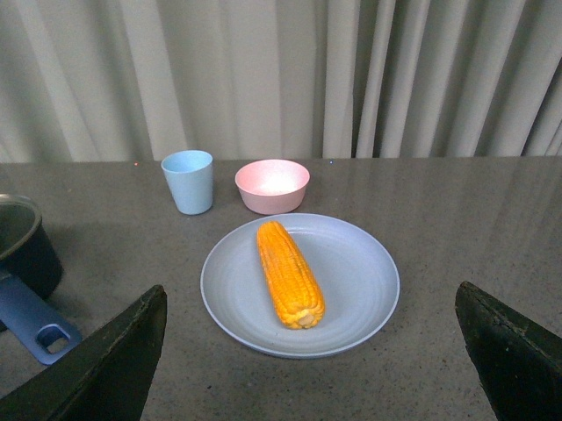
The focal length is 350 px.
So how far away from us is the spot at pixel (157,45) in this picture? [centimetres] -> ~60.1 cm
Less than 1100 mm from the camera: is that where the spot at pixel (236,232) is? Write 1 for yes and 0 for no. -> 1
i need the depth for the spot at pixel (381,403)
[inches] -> ~12.0 in
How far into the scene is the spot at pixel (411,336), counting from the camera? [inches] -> ~14.3 in
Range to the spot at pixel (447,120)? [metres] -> ~0.712 m
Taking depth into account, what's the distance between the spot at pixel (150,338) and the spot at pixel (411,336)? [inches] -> ~13.2 in
